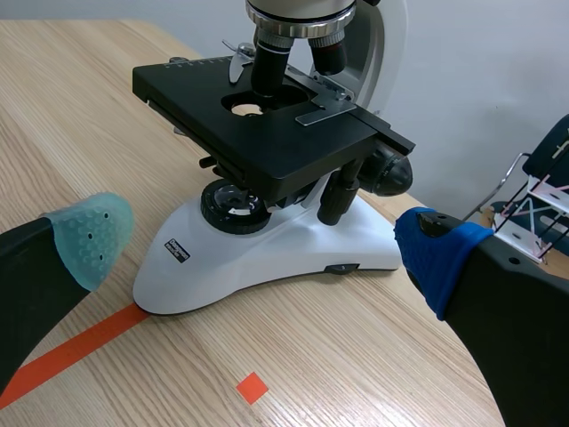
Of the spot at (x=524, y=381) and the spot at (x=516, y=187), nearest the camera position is the spot at (x=524, y=381).
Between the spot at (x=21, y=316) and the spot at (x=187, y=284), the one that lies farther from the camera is the spot at (x=187, y=284).
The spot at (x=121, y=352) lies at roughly 27.6 centimetres from the camera.
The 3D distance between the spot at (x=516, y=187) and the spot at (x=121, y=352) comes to 146.7 centimetres.
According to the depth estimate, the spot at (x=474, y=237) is 8.8 centimetres from the camera.
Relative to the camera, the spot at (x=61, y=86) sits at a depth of 52.4 centimetres.
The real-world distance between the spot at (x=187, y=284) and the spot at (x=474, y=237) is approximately 24.3 centimetres.
